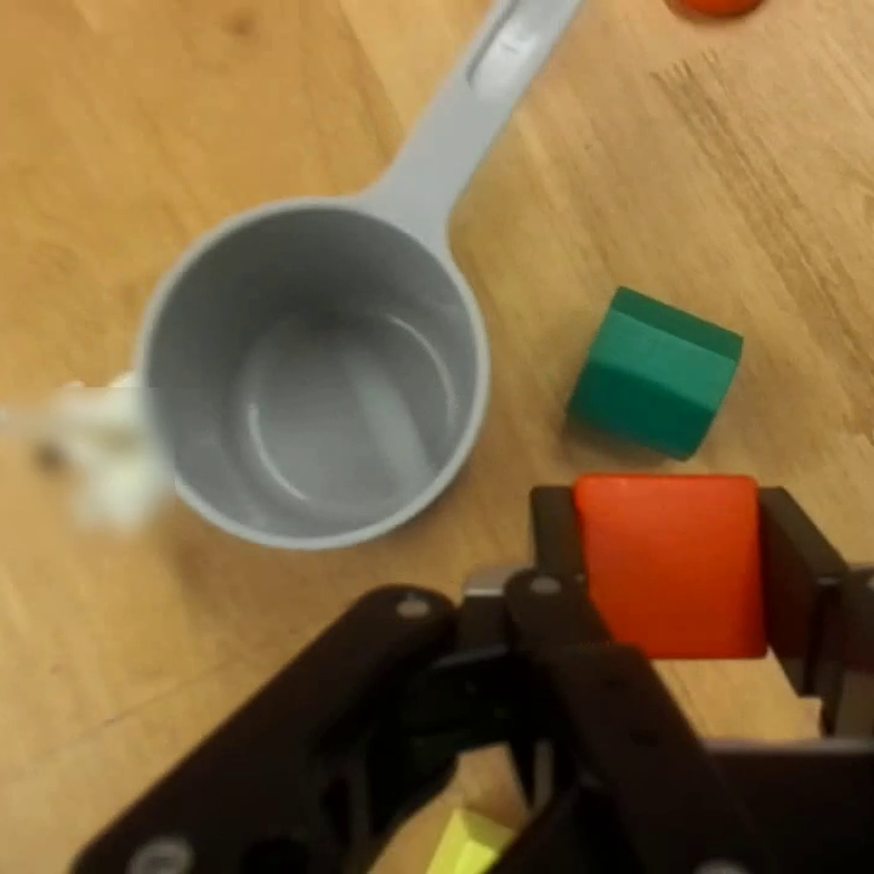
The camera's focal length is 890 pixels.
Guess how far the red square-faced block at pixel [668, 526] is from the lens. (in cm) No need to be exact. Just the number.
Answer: 16
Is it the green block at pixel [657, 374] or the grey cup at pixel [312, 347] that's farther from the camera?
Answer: grey cup
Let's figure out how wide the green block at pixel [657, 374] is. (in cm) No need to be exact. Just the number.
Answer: 4
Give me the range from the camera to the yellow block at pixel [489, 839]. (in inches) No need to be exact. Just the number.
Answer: 9
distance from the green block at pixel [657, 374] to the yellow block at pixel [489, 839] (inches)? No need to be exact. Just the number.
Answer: 5
